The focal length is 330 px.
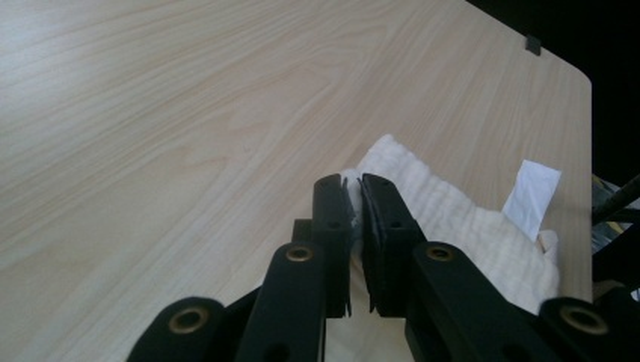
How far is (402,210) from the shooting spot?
0.09 meters

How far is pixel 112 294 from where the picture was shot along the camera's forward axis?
13.6cm

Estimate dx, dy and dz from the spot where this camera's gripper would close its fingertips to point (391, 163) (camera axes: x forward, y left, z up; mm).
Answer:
(92, -35, 18)

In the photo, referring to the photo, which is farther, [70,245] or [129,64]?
[129,64]

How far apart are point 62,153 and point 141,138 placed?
0.04 meters

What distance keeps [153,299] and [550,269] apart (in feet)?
0.71

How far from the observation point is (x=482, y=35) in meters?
0.39

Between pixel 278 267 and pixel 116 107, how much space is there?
173 mm

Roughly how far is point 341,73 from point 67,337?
0.776 feet

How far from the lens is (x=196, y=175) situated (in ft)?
0.58

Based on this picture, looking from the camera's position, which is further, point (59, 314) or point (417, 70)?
point (417, 70)

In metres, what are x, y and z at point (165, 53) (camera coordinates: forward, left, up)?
(0.222, 0.106, 0.087)

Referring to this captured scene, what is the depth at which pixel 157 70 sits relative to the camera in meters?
0.21

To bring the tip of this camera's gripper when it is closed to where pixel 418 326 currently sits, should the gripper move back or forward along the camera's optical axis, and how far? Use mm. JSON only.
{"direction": "back", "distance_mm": 42}

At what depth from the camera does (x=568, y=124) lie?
333 mm

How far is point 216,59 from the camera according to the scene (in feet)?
0.77

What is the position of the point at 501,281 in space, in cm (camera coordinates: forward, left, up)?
(18.8, -10.5, -5.8)

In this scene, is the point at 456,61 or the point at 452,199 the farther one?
the point at 456,61

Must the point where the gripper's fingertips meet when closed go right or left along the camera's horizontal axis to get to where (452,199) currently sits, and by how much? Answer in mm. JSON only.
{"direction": "right", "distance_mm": 75}

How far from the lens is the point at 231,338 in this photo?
60 mm

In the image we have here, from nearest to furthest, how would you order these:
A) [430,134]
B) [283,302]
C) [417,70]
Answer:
1. [283,302]
2. [430,134]
3. [417,70]

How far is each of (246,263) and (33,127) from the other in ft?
0.42

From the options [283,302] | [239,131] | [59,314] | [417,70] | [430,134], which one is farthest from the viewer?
[417,70]

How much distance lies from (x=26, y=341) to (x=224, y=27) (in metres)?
0.23

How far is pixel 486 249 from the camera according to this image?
0.20 metres

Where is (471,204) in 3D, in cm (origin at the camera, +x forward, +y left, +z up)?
(21.4, -9.9, -1.5)

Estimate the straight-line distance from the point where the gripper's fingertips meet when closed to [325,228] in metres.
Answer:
0.04
